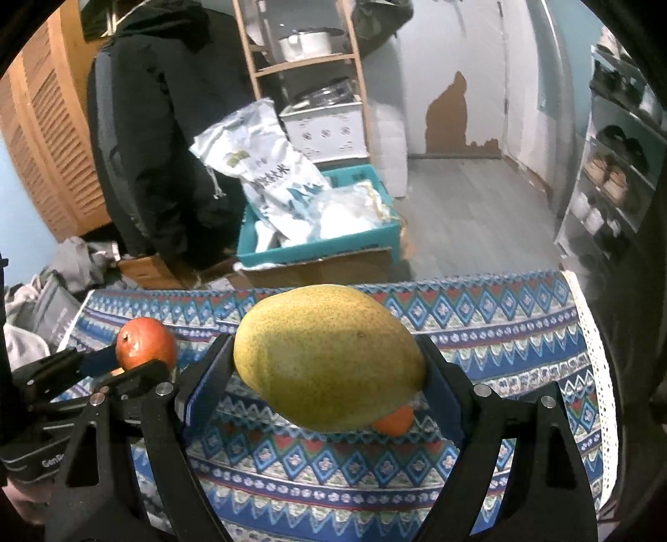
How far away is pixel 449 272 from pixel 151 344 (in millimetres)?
884

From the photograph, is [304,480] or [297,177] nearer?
[304,480]

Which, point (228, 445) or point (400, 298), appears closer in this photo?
point (228, 445)

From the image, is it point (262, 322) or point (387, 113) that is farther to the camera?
point (387, 113)

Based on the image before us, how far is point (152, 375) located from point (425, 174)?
4.806ft

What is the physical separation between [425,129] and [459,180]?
38.7cm

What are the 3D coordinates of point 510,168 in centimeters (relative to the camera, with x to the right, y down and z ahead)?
(119.1, -64.5, 122.0)

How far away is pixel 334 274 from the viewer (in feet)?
1.884

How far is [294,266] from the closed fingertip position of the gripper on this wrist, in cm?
42.2

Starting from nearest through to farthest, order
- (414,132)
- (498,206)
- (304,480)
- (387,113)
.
(304,480)
(387,113)
(498,206)
(414,132)

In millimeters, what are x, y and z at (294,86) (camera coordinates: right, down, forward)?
(-107, -694, 792)

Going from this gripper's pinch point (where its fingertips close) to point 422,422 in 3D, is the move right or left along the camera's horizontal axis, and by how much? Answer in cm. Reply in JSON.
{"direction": "right", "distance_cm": 11.8}

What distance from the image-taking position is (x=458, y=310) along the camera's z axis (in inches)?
12.53

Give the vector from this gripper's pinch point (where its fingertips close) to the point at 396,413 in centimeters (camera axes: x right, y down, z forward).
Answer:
(7.7, 11.5, 10.4)

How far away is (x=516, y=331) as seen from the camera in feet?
0.919

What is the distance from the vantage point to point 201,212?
666mm

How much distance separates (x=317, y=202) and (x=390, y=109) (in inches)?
25.26

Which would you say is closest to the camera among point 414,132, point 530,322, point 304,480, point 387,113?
point 304,480

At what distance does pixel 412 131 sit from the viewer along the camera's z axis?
1318 millimetres

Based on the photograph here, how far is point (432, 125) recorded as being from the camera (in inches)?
49.80

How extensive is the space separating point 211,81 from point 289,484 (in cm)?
82.5

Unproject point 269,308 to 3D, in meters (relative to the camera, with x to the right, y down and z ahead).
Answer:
(-0.021, 0.015, 0.100)

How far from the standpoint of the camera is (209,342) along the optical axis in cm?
34.4

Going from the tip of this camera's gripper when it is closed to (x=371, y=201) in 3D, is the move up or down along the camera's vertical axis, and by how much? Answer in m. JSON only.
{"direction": "up", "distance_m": 0.165}

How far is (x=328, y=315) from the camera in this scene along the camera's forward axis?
0.092 meters

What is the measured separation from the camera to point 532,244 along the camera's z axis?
0.813 meters

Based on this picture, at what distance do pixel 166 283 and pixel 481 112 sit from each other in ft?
6.325
